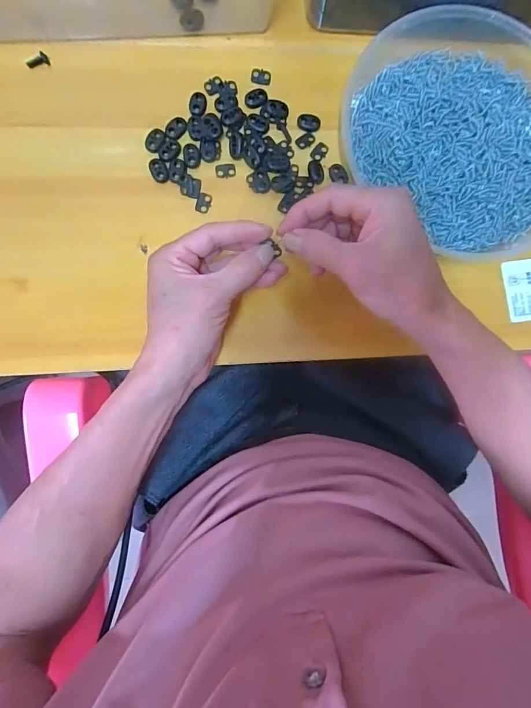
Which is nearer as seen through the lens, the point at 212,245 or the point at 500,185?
the point at 212,245

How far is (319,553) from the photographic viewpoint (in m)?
0.270

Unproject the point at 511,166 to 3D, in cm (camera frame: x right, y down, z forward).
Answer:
(21.6, -16.4, 34.9)

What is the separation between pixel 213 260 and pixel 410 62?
28.1 centimetres

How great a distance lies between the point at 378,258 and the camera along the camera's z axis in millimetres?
262

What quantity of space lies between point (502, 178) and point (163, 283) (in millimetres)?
308

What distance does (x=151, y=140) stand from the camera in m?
0.355

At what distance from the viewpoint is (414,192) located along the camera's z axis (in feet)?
1.197

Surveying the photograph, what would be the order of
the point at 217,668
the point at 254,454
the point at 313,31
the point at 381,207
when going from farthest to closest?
the point at 313,31 > the point at 254,454 > the point at 381,207 > the point at 217,668

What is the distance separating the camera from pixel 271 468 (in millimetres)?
324

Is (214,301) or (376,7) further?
(376,7)

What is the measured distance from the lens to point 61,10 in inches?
14.33

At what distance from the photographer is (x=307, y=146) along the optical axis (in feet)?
1.228

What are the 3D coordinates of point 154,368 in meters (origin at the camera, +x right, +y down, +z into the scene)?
(-0.078, 0.010, 0.280)

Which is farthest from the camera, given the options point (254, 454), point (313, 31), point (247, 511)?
point (313, 31)

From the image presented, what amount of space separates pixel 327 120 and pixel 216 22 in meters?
0.137

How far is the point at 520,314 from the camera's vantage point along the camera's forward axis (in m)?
0.387

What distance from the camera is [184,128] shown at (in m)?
0.360

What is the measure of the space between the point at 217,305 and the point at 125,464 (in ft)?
0.448

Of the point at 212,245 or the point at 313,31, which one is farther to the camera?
the point at 313,31

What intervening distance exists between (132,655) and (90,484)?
0.111m

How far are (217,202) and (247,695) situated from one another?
0.347 meters

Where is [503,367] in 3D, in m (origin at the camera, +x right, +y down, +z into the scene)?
(0.171, 0.010, 0.286)
